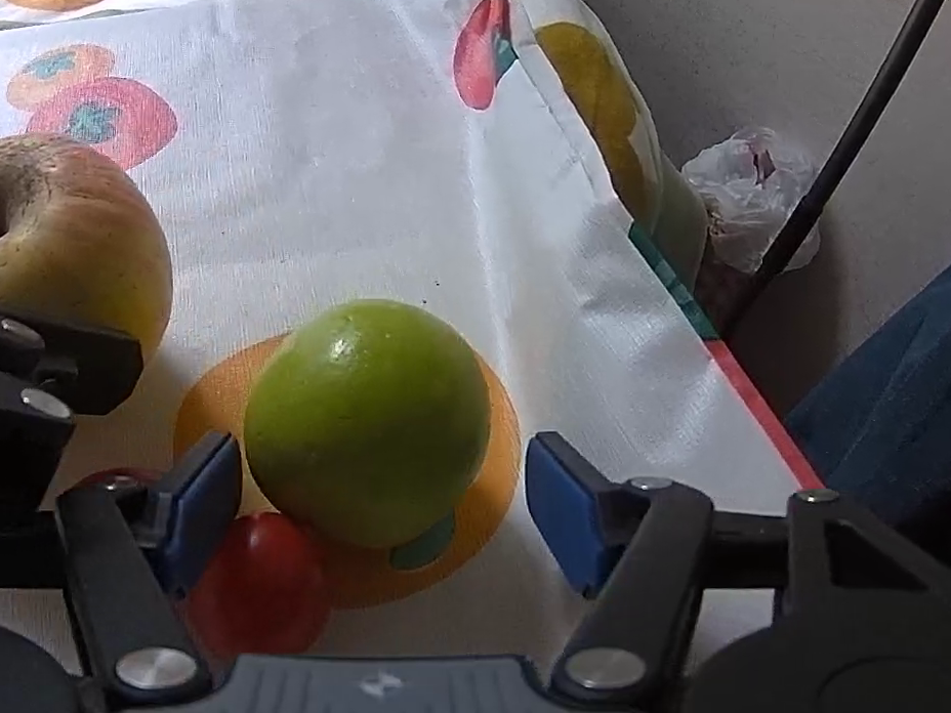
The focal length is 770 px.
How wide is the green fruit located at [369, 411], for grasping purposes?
about 4.3 cm
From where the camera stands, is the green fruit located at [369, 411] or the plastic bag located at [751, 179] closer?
the green fruit
